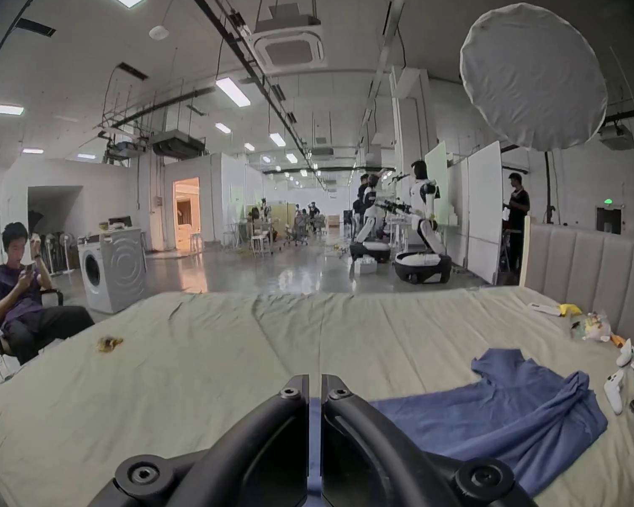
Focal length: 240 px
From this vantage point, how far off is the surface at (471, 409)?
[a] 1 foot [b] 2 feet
a
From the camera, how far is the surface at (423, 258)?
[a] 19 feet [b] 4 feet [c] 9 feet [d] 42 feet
c
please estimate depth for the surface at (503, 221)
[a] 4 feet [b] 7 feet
b
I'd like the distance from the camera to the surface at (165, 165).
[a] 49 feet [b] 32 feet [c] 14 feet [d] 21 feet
d
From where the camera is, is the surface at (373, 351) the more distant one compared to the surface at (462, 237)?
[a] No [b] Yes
a
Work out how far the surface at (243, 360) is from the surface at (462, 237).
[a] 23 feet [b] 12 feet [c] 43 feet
b
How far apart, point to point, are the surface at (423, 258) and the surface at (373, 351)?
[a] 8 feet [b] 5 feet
a
